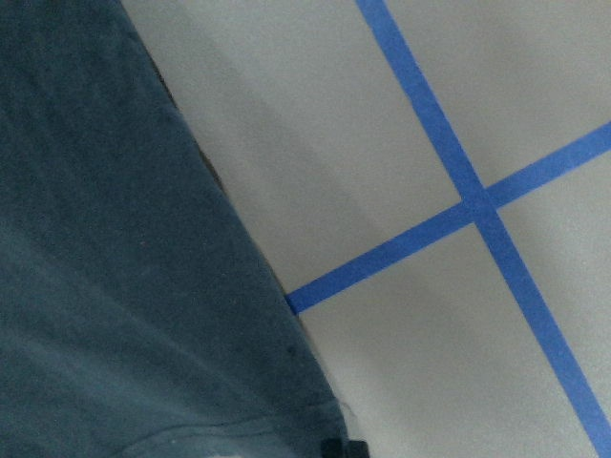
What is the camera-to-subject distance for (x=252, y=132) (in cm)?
19.2

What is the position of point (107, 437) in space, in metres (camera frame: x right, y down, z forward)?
(-0.092, 0.097, 0.202)

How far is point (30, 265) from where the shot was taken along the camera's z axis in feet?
0.641

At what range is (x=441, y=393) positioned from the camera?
0.191 metres

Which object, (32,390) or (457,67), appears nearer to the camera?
(457,67)

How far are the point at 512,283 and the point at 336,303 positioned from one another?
0.244 ft

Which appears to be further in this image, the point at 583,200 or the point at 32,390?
the point at 32,390

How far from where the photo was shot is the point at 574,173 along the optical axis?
180 millimetres

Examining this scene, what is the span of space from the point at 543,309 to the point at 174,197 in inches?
6.44

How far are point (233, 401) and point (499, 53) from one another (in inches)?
7.18

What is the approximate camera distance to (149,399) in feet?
0.639

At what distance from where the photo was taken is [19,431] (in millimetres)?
205

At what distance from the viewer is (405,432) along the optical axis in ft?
0.637

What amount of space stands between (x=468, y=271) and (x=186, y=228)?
0.398 ft

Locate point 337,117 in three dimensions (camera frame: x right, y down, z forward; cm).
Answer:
(1.3, -4.7, 18.8)

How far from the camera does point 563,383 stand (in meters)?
0.186

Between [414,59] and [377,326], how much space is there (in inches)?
4.49

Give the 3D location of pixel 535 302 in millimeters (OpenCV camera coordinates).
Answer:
(96, 32, 185)

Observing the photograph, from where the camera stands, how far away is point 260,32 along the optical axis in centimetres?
18.8

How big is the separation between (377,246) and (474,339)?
5.7cm
